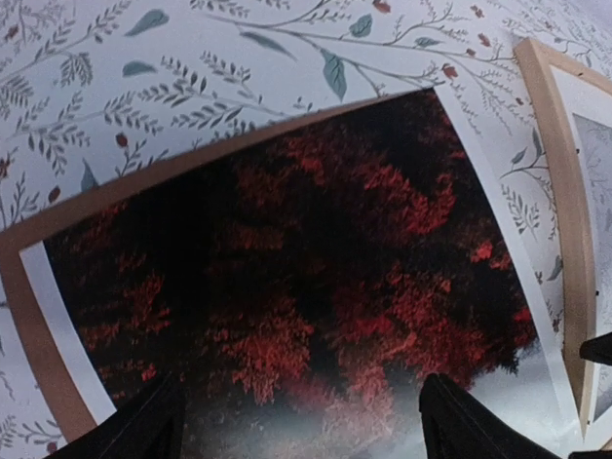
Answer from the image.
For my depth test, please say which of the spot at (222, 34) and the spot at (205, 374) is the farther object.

The spot at (222, 34)

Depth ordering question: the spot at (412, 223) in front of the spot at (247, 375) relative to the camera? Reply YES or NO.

NO

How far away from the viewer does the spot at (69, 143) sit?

153 mm

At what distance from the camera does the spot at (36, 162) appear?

147 mm

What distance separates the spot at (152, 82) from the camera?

169 mm

